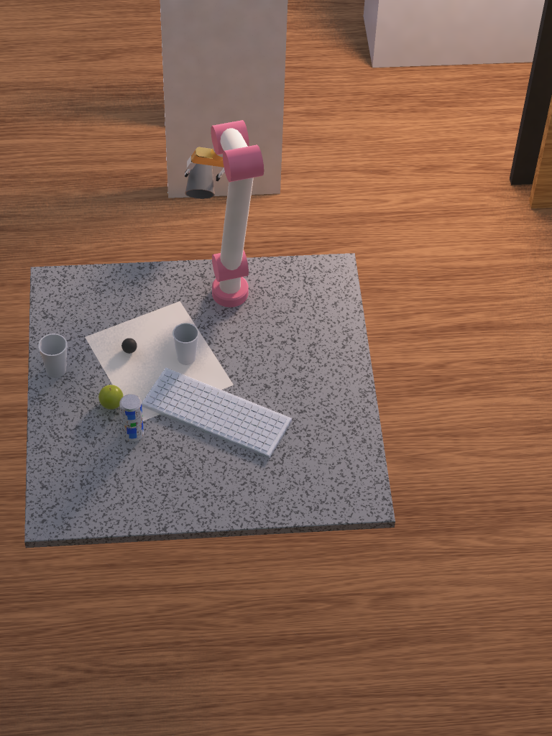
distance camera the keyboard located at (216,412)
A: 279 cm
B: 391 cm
B
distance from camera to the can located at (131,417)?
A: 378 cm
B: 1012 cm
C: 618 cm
A
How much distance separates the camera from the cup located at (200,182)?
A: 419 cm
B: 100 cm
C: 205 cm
A
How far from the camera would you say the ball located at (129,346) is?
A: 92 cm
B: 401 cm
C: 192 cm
B
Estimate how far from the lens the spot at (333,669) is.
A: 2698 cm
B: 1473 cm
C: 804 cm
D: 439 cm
D
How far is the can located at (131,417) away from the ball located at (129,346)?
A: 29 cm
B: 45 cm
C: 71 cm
A
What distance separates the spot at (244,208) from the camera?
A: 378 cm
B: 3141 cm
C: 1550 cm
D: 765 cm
A
